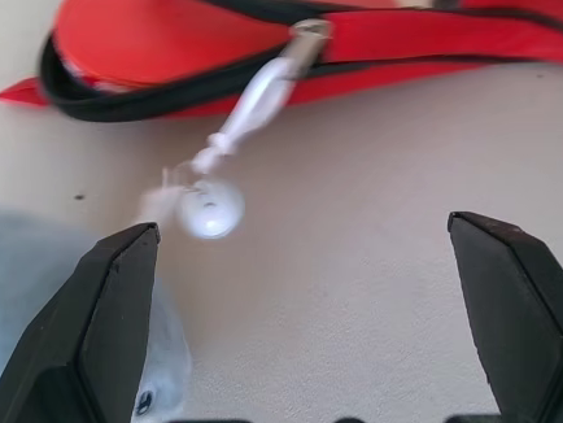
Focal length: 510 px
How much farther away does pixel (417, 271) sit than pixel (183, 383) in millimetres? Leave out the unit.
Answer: 27
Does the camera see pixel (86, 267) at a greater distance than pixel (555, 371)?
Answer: yes
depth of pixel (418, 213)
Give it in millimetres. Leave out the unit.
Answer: 200
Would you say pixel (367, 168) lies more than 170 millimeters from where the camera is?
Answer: yes
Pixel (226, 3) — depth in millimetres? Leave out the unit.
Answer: 217
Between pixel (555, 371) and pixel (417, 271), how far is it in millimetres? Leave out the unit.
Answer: 111
